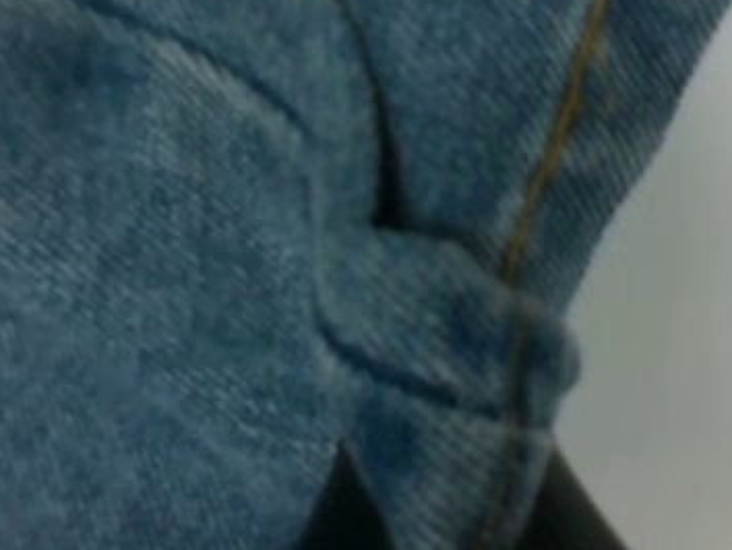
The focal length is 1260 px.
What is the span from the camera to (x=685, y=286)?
11.77 inches

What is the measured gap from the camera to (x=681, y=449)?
31.9 cm

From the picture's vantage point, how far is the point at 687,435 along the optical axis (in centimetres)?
31.7

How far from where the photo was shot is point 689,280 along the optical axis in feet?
0.979

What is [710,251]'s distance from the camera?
0.974 feet

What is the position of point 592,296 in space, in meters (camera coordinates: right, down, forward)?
(0.052, 0.005, 0.291)

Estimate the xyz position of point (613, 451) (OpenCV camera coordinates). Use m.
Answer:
(0.061, 0.043, 0.311)

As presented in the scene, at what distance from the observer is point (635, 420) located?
0.310m

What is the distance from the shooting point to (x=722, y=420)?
12.57 inches

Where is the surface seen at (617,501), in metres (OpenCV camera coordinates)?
(0.063, 0.056, 0.318)

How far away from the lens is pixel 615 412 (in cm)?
30.7

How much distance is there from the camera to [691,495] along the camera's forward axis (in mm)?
326
